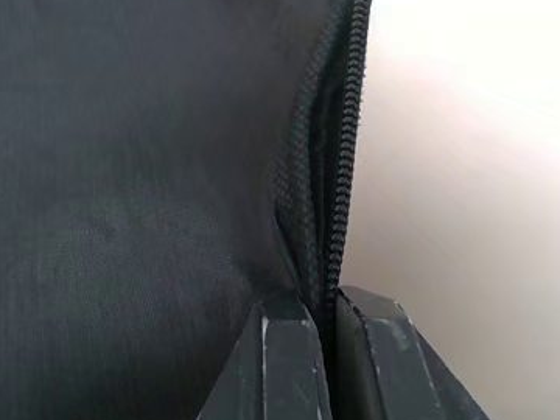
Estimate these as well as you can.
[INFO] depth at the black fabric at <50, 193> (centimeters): 13.4
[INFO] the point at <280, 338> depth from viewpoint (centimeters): 7.3
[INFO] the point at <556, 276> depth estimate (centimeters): 16.9
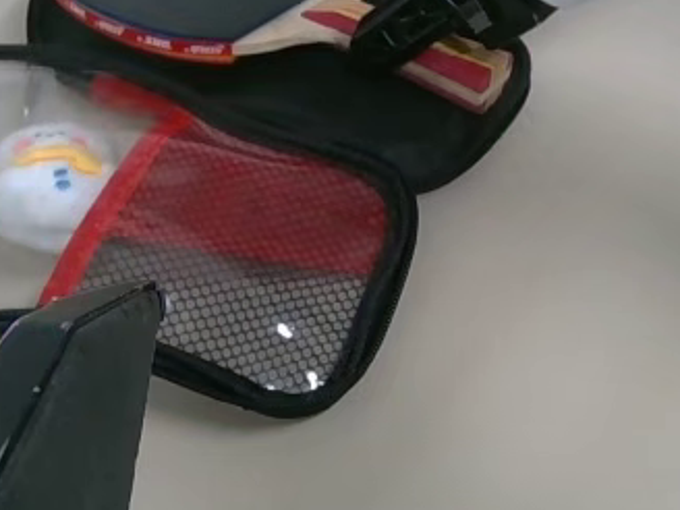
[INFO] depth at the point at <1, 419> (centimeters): 6.6
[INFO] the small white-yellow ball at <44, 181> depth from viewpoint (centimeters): 31.3
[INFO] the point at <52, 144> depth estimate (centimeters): 32.2
